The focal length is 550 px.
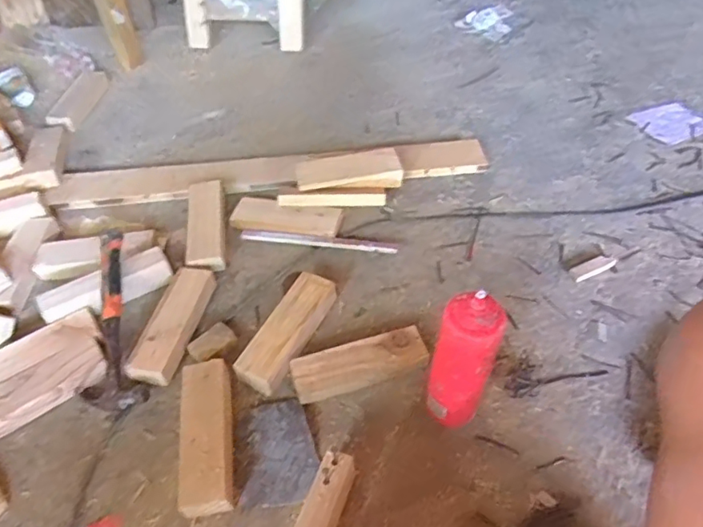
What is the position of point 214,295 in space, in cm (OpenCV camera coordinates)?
(-22.6, 5.4, 90.6)

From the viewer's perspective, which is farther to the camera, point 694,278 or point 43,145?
point 43,145

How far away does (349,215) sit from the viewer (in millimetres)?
995

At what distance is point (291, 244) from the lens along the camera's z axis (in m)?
0.97

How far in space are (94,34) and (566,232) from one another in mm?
1272

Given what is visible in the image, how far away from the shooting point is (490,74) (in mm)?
1338

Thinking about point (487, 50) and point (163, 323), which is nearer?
point (163, 323)

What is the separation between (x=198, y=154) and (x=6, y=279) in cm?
47.1

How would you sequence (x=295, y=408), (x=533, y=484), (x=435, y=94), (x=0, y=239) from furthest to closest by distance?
(x=435, y=94), (x=0, y=239), (x=295, y=408), (x=533, y=484)

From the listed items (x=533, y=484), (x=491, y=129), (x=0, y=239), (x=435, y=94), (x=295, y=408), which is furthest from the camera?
(x=435, y=94)

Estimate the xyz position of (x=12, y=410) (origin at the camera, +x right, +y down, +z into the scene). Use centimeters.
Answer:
(-47.0, 20.4, 76.0)

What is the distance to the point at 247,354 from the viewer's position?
764 mm

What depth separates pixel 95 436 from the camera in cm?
75.5

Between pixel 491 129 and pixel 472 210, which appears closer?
pixel 472 210

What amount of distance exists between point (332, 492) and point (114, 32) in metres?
1.24

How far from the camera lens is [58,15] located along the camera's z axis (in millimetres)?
1583

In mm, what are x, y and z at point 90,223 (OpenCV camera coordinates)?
(-490, -74, 1030)

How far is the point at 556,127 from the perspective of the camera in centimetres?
116.8

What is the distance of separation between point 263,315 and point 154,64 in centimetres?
87.1

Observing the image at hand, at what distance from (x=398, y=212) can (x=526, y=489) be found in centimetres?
52.1

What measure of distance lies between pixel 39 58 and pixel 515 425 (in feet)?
4.88

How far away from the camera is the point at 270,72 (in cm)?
140.0

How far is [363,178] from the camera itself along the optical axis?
1.01 m
